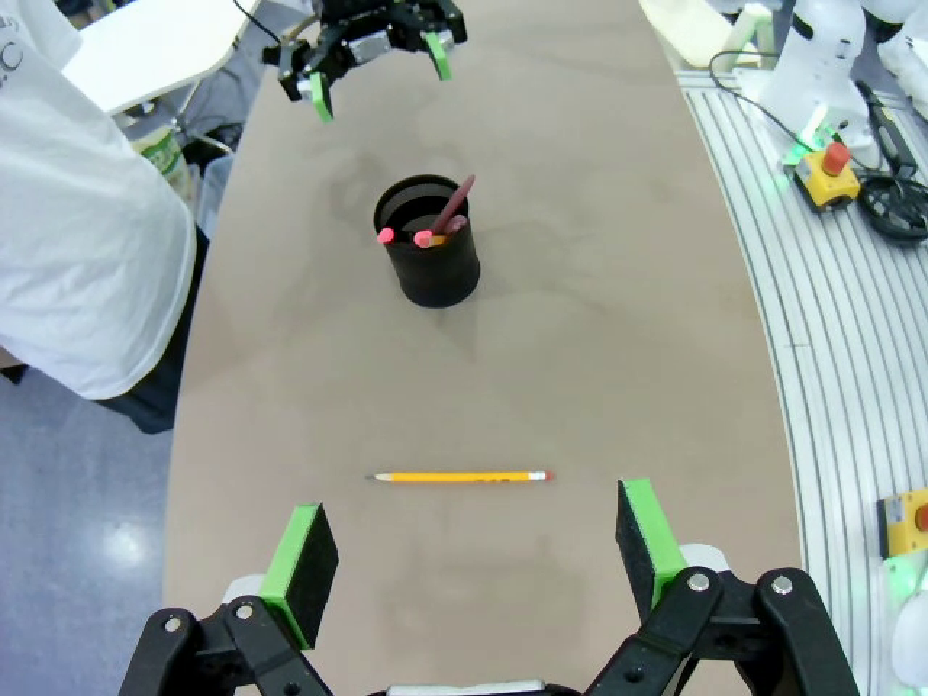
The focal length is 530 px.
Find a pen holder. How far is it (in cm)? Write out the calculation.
Position in the image: (440, 276)
Edge pixels: (404, 180), (460, 301)
Size in pixels = sqrt((460 - 404)^2 + (301 - 180)^2) = 133 px
Actual size: about 12.6 cm
Depth = focal length * actual size / size in pixels = 530 * 12.6 / 133 = 50.2 cm
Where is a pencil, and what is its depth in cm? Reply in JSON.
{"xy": [398, 477], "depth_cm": 45.0}
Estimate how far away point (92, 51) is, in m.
0.930
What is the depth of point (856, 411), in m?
0.542
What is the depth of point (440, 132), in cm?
60.0
